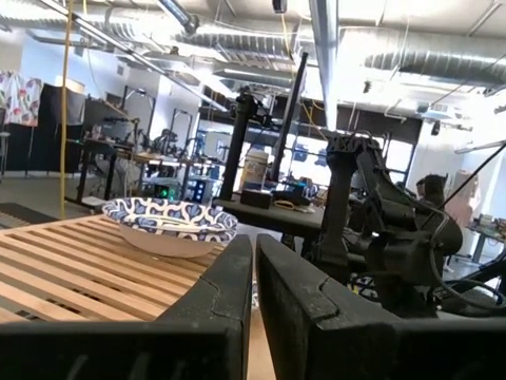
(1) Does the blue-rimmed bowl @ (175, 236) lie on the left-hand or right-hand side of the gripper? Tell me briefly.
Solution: Left, I think.
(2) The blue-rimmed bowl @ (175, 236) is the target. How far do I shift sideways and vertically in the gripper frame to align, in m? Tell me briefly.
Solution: Move 0.072m left and 0.133m down.
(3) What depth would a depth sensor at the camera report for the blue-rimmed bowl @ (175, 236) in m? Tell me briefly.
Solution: I'd say 0.409m.
